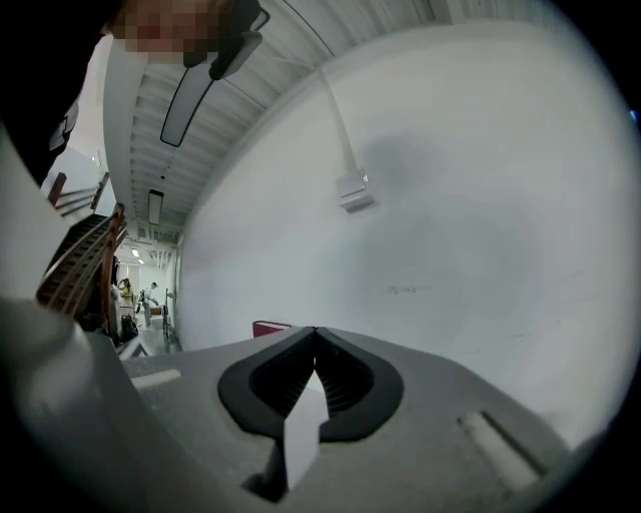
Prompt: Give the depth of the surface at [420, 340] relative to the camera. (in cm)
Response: 26 cm or so.

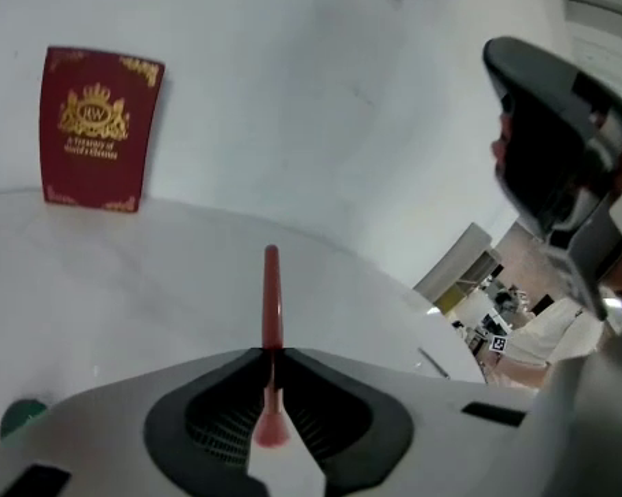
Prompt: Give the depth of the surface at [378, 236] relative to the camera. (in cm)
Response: 65 cm or so.

